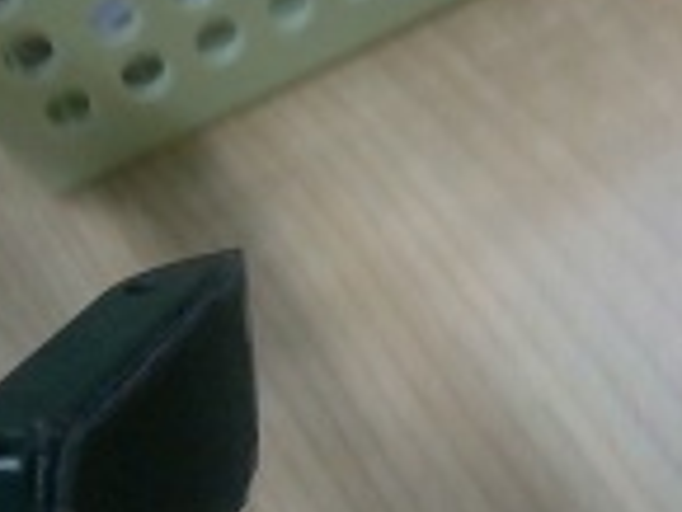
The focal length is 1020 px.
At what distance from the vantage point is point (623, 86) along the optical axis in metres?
0.204

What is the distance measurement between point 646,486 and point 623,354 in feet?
0.079

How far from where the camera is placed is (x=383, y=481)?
173 mm

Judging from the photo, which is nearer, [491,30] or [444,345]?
[444,345]

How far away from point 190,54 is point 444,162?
52mm

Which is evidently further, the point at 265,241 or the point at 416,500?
the point at 265,241

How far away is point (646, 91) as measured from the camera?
0.202 metres

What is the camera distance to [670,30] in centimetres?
20.9

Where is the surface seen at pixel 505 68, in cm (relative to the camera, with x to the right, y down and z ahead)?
(3.5, -4.0, 21.3)

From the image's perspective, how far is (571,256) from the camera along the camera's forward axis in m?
0.186

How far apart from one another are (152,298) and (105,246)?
0.124m

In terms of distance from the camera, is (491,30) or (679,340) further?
(491,30)

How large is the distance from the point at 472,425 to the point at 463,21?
9.4cm

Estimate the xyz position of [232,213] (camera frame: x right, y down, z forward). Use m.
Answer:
(-0.020, -0.008, 0.208)

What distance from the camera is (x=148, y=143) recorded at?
0.214m

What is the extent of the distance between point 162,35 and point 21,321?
0.195 feet

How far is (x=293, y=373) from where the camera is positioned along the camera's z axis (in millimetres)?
187

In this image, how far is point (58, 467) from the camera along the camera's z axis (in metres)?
0.068

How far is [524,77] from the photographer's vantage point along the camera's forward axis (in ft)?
0.691

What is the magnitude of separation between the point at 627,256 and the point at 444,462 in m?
0.051

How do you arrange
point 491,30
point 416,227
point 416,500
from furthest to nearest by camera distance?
point 491,30
point 416,227
point 416,500

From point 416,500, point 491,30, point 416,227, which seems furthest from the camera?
point 491,30

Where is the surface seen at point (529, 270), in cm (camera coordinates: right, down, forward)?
(3.5, 0.3, 18.7)
